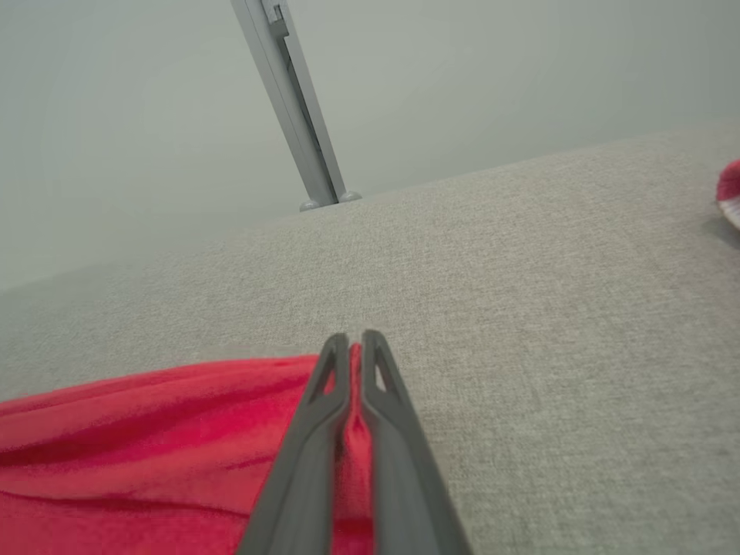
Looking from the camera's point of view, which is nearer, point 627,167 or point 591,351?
point 591,351

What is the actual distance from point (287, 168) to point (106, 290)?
39.8 cm

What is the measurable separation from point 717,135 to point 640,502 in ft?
0.875

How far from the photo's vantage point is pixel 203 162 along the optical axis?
632 mm

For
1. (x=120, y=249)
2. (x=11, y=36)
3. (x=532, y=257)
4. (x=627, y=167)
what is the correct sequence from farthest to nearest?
(x=120, y=249) > (x=11, y=36) > (x=627, y=167) > (x=532, y=257)

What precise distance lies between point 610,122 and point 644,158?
0.383 m

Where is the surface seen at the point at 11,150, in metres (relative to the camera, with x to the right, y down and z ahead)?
(-0.623, -0.223, 0.624)

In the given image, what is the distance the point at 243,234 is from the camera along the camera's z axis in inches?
12.65

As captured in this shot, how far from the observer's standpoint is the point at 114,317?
0.814 ft

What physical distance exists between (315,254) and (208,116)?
0.465 m

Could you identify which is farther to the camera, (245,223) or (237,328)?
(245,223)

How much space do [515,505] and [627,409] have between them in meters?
0.048

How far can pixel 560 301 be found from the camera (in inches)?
6.43

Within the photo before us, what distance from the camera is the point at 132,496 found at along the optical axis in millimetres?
122

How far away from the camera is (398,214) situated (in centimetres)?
27.5

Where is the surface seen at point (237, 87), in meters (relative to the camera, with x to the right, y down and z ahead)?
(-0.195, -0.278, 0.564)

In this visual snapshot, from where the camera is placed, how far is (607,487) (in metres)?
0.103

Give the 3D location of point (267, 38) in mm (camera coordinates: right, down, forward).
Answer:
(-142, -325, 531)

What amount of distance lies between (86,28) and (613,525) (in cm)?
75.0

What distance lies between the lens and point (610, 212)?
208mm

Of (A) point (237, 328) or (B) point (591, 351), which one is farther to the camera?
(A) point (237, 328)

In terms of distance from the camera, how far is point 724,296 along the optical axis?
145 mm

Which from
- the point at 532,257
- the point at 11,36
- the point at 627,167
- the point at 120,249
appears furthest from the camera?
the point at 120,249
